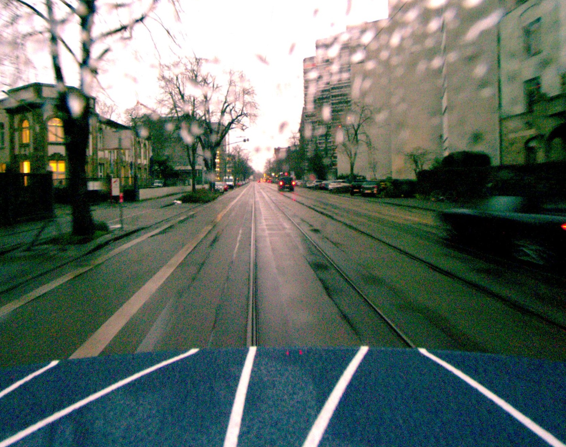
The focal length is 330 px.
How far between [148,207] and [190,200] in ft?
17.1

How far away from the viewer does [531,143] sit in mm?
21500

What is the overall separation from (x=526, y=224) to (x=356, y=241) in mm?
3508

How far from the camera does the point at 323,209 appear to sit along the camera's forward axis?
17527mm

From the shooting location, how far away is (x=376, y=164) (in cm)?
5158

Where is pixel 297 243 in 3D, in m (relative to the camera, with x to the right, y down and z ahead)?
(0.33, 0.49, 8.75)

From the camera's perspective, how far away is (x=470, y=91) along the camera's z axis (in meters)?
28.7

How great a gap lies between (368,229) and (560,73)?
674 inches

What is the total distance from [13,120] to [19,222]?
20280 millimetres

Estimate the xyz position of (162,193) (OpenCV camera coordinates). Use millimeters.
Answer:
(-11628, -2847, 30444)

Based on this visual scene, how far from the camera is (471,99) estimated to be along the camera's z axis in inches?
1134

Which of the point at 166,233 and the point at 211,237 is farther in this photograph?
the point at 166,233

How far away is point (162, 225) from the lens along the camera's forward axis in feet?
42.4

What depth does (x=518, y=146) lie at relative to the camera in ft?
73.4

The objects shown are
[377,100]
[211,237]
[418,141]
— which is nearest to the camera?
[211,237]

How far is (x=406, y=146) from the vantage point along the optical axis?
1488 inches

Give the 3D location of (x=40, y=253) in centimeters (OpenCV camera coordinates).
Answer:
(-609, 74, 789)

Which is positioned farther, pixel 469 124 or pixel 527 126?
pixel 469 124

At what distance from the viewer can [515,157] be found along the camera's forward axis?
2275 cm

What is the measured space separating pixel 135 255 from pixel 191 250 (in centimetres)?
133

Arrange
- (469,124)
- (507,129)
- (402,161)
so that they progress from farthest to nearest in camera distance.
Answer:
1. (402,161)
2. (469,124)
3. (507,129)

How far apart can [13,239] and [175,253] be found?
18.7ft

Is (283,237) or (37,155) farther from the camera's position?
(37,155)
